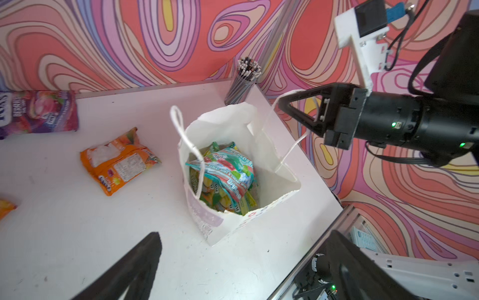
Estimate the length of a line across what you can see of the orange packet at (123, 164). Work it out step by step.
True span ≈ 11.7 cm
Endpoints: (108, 142), (132, 178)
Span in pixels = √((132 - 108)² + (178 - 142)²) = 43 px
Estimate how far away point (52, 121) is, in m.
0.421
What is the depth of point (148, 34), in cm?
50.6
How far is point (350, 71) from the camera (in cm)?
57.2
